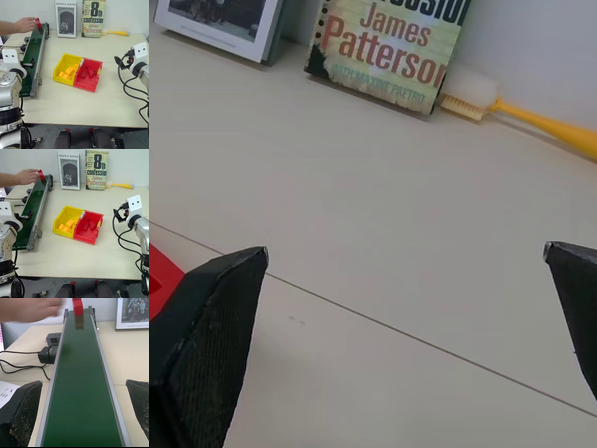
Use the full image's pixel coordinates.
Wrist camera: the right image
So how far is the surface at x=311, y=283 from the surface at x=593, y=161, in m?
Roughly 0.443 meters.
If you measured straight from the surface at x=429, y=48 to the surface at x=432, y=381 with a ruler, what would you get, in m?
Roughly 0.389 meters.
Distance from camera to the surface at x=429, y=48: does it exceed 1 meter? Write 1 for yes and 0 for no.
0
Work out how far the surface at x=311, y=283 is from the camera's viewpoint. (in m)
Roughly 0.278 meters.
checking depth order, the surface at x=233, y=272 or the surface at x=234, y=54 nearer the camera?
The surface at x=233, y=272.
Which is closer: the surface at x=593, y=161, the surface at x=432, y=381?
The surface at x=432, y=381.
